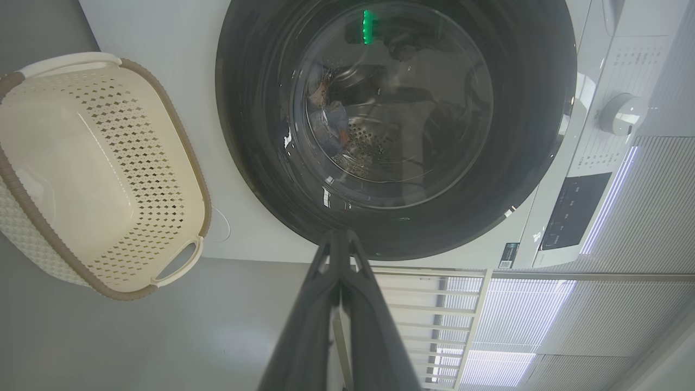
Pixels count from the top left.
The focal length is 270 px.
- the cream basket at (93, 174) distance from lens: 0.402m.
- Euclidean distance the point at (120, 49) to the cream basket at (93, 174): 0.198m.
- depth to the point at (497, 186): 0.371m.
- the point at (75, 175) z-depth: 0.378m.
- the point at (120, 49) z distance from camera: 0.376m.
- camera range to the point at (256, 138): 0.380m.
